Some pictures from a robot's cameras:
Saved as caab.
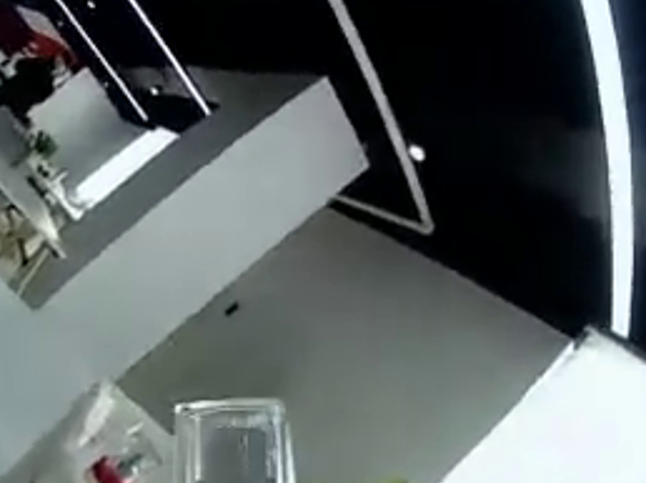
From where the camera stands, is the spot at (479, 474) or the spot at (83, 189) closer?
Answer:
spot at (479, 474)
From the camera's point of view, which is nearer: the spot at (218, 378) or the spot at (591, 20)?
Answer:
spot at (591, 20)
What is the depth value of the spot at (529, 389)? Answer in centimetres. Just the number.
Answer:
269
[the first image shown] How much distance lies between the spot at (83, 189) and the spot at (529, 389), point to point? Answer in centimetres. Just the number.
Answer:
520
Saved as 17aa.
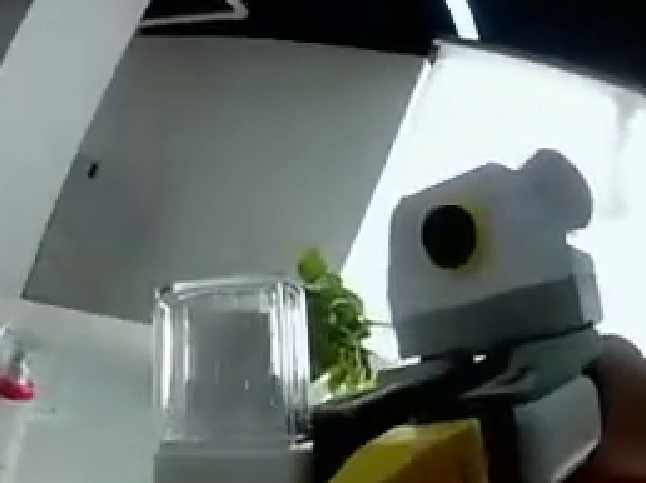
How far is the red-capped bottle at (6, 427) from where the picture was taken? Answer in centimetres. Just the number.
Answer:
35
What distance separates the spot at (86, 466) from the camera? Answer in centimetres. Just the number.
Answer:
52
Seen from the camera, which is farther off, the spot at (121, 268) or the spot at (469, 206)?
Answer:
spot at (121, 268)
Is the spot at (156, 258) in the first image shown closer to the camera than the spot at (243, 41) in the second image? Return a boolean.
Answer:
True
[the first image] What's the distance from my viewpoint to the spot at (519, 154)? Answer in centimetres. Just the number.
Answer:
271
